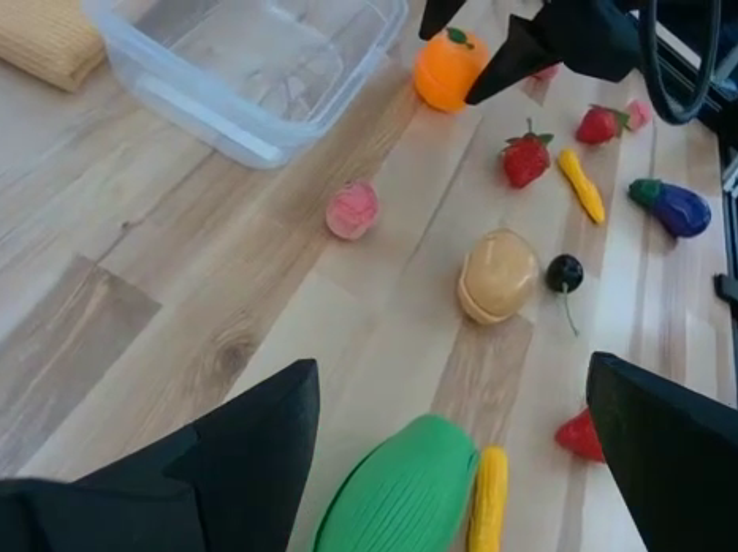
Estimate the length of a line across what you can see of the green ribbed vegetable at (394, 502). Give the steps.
Actual size ≈ 4.8 cm
Edges: (347, 477), (456, 536)
Size in the image = √((456 - 347)² + (536 - 477)²) = 124 px
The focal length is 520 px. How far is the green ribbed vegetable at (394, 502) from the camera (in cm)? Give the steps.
Distance from the camera = focal length · actual size / size in the image = 520 · 4.8 / 124 = 20.1 cm
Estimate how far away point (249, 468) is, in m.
0.071
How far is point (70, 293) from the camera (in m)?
0.206
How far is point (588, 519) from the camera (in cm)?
27.3
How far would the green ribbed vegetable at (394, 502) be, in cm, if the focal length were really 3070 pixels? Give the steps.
Distance from the camera = focal length · actual size / size in the image = 3070 · 4.8 / 124 = 118.8 cm
